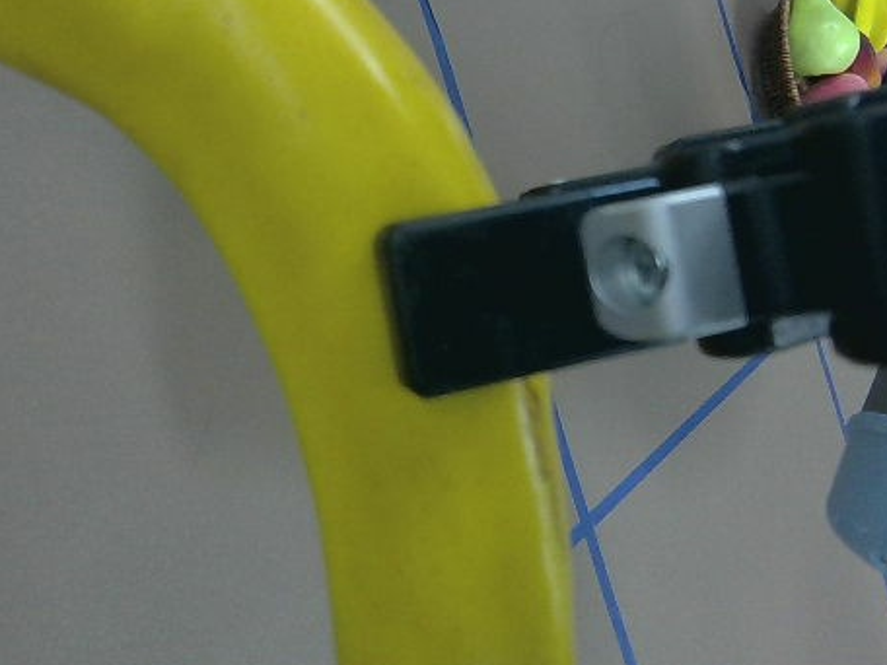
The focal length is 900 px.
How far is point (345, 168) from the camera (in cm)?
11.5
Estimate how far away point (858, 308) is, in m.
0.098
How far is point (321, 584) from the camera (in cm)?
43.1
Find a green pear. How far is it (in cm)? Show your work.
Pixel: (821, 32)
Opposite edges: (790, 31), (858, 31)
Span in the image = 858 - 790 = 68 px
Actual span ~ 6.1 cm
Depth = focal length * actual span / span in the image = 900 * 6.1 / 68 = 80.7 cm
